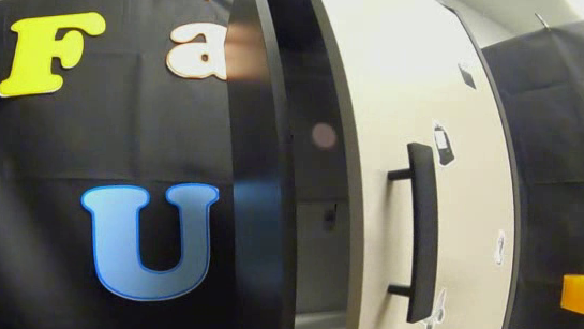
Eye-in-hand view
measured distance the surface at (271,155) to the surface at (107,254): 0.53 m.
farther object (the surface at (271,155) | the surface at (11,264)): The surface at (11,264).
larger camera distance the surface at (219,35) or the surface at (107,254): The surface at (219,35).
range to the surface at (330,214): 0.70 m.
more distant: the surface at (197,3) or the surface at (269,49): The surface at (197,3).
